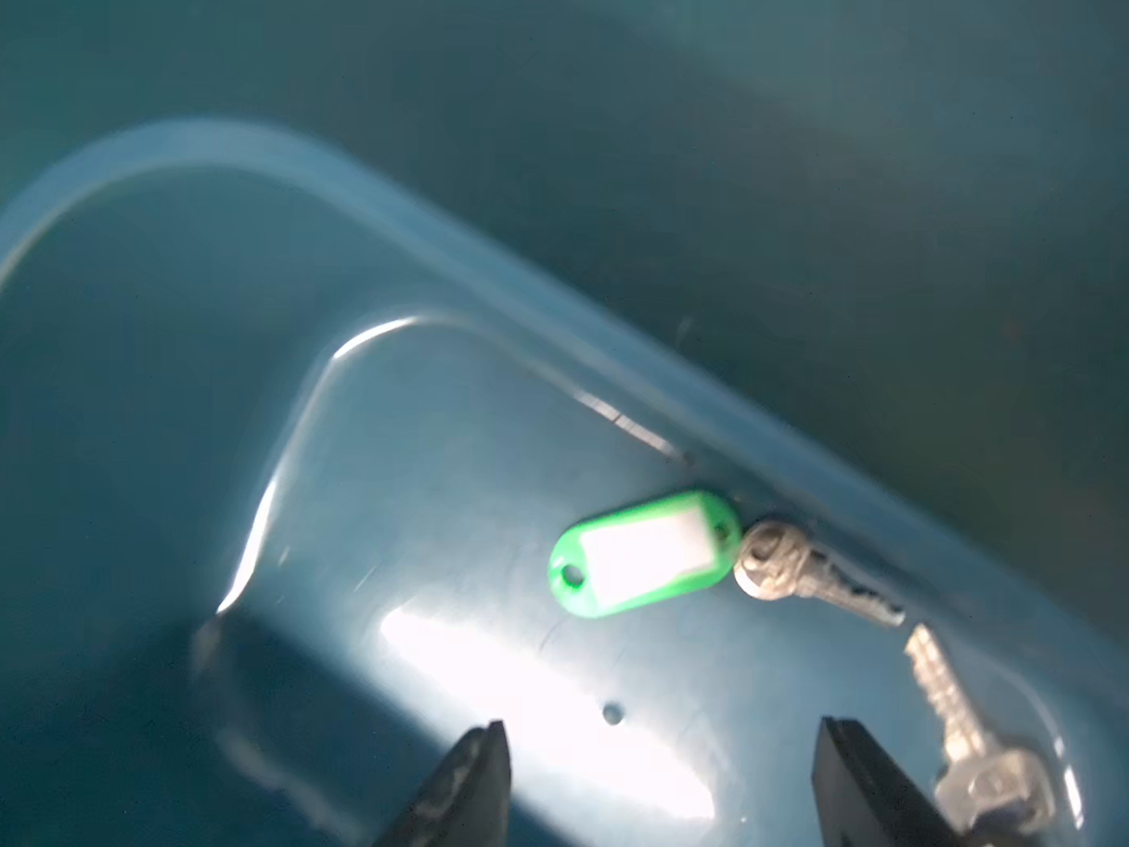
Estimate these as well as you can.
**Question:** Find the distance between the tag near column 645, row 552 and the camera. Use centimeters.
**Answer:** around 13.0 cm

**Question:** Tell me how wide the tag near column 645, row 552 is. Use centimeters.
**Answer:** around 2.3 cm

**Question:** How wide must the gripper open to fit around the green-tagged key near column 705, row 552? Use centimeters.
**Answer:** around 2.3 cm

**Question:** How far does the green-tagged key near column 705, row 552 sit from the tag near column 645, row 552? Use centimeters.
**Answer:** around 1.4 cm

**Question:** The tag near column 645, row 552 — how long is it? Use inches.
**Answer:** around 1.9 in

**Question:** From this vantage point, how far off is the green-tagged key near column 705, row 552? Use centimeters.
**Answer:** around 12.8 cm

